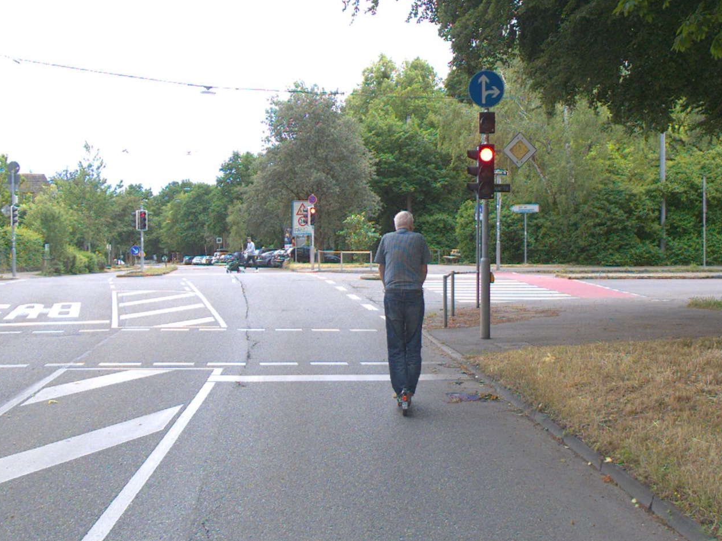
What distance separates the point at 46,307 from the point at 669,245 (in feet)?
110

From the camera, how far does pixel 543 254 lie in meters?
47.0

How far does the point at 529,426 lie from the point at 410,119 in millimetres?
58443

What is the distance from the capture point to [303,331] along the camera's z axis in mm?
17192

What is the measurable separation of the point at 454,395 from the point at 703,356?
267cm

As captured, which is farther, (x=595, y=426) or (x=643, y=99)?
(x=643, y=99)

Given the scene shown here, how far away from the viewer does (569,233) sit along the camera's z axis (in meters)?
46.8

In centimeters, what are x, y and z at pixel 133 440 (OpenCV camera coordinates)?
(-187, 134, 765)

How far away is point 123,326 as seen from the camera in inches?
702

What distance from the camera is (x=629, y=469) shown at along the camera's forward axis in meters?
6.41

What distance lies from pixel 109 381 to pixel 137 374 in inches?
26.1

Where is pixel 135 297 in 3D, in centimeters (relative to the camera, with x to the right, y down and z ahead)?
(-622, 70, 2552)

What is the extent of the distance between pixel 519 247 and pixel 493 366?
3718 centimetres

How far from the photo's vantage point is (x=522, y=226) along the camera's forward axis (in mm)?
47042

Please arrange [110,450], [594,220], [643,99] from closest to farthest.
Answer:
[110,450] < [643,99] < [594,220]

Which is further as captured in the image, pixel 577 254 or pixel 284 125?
pixel 284 125

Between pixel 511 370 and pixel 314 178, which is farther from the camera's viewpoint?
pixel 314 178

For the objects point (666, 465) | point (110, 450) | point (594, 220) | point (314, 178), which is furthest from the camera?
point (314, 178)

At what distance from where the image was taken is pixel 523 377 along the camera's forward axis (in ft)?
32.0

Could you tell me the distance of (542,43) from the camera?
1901cm

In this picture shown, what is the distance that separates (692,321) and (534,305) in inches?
256

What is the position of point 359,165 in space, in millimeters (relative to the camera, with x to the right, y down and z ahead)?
(-73, -5946, 54850)

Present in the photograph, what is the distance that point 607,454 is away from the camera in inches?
270
